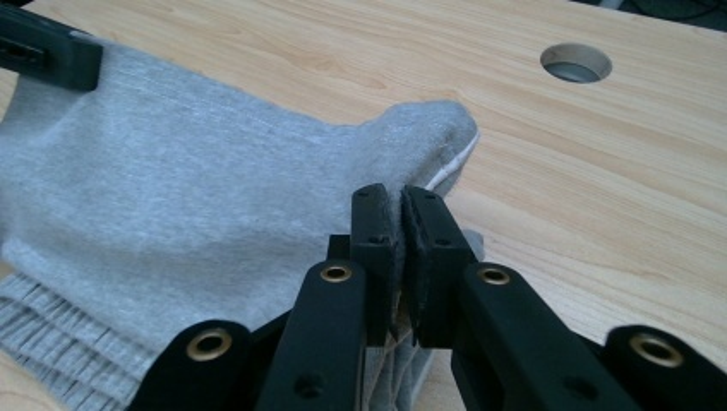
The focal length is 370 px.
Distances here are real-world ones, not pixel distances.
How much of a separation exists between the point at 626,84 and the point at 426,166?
0.752ft

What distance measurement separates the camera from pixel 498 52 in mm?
295

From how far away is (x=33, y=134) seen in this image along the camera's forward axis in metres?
0.174

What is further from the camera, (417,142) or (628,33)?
(628,33)

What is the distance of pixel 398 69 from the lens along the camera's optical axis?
293 mm

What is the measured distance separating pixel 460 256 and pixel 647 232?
0.583 ft

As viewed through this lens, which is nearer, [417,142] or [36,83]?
[417,142]

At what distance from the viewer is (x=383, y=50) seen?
0.310 meters

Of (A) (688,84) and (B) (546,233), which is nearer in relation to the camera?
(B) (546,233)

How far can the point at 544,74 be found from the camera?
0.898 ft

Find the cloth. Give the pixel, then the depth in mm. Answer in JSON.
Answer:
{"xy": [172, 197], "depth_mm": 155}

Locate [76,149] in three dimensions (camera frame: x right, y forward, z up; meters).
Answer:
(-0.131, 0.169, 0.025)

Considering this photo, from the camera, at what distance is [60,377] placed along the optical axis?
0.172 m

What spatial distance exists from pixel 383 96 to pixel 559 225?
0.490 ft

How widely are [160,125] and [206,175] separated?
0.121ft

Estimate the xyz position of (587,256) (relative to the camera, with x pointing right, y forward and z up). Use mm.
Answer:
(116, 191, -26)

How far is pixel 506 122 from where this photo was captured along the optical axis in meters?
0.250

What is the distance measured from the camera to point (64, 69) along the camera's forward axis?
6.70 inches
